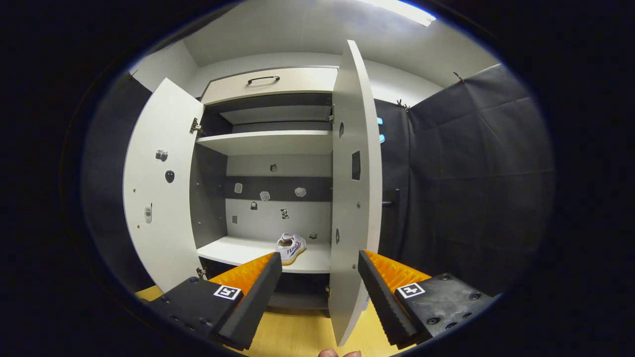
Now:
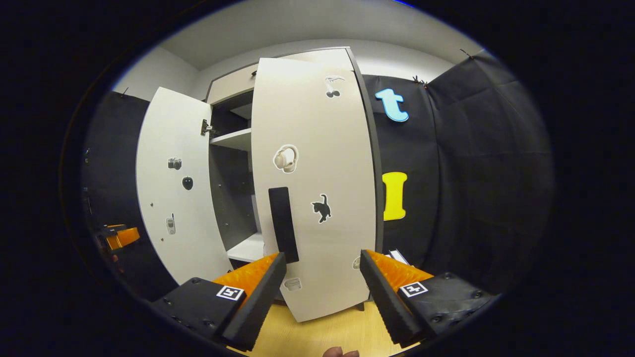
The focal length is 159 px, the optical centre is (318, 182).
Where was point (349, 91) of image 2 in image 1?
moved
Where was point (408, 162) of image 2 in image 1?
hidden
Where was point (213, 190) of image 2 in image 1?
[191, 187]
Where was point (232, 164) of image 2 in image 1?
[211, 165]
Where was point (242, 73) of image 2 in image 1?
[241, 78]
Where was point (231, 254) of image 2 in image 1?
[201, 253]
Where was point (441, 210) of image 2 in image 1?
[408, 229]
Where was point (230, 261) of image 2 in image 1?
[199, 259]
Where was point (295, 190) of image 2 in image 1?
moved
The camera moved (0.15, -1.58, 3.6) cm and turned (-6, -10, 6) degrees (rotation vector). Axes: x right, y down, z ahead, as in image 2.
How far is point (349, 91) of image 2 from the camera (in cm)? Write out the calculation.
In image 1: it moved, so can't triangulate
Estimated depth ≈ 34.1 cm
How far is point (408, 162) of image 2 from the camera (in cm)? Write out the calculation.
In image 1: hidden, so can't triangulate
Estimated depth ≈ 86.2 cm
